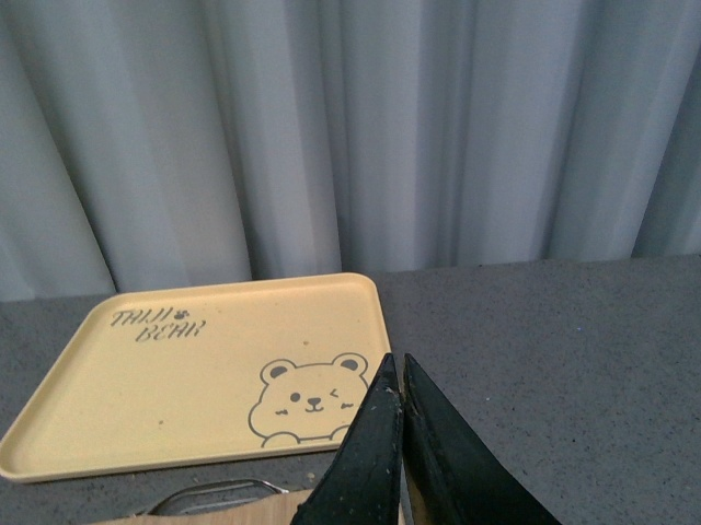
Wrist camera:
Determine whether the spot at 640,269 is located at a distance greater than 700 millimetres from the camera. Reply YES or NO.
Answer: NO
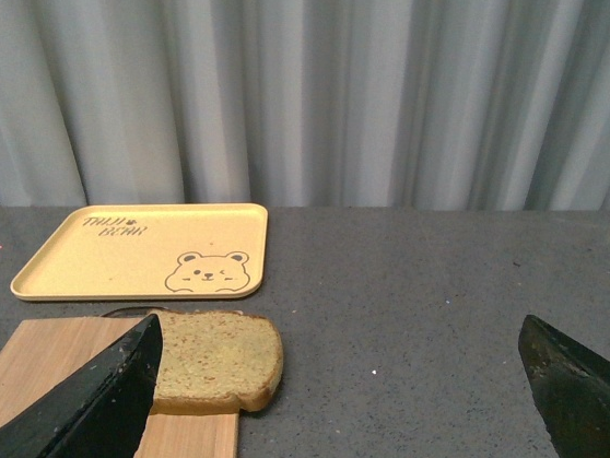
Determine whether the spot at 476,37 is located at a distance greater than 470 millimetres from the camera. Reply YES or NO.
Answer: YES
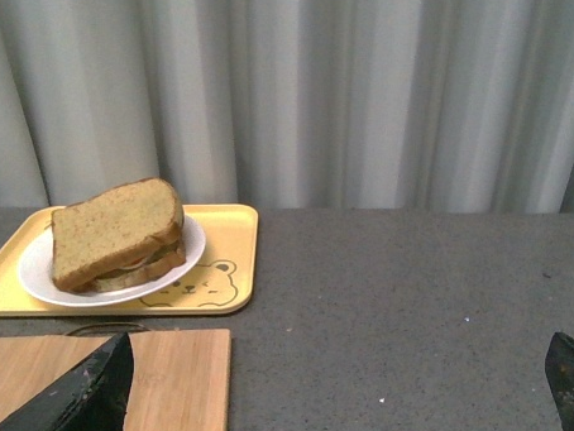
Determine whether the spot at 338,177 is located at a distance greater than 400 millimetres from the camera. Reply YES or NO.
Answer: YES
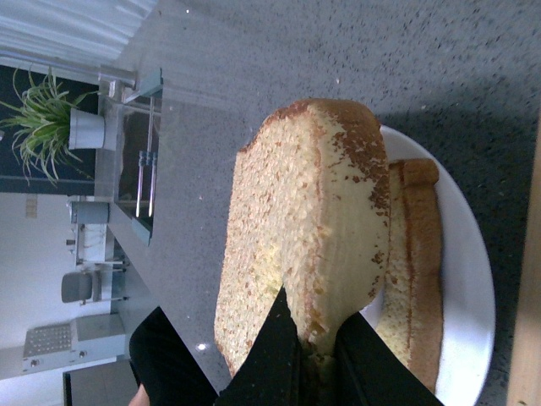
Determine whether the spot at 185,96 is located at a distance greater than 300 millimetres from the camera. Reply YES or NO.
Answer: YES
